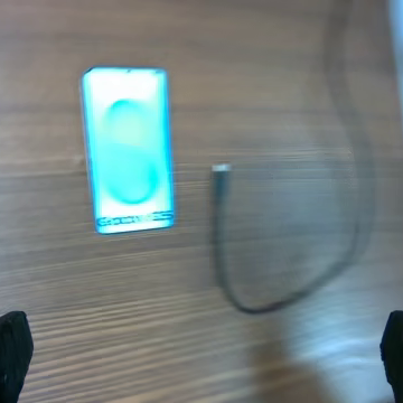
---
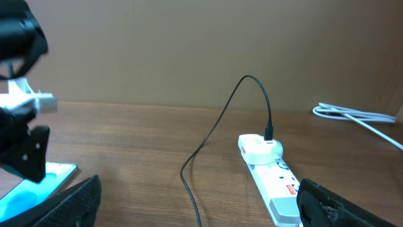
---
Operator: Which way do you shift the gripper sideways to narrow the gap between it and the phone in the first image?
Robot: Left.
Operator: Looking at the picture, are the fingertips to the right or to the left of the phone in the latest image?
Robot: Right.
